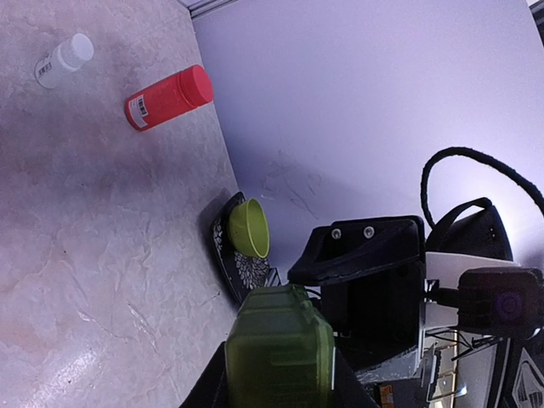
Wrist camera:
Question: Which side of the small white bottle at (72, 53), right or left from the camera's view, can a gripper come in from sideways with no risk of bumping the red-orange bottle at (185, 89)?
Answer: left

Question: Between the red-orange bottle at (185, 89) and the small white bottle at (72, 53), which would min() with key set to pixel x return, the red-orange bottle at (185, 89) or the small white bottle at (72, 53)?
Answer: the small white bottle

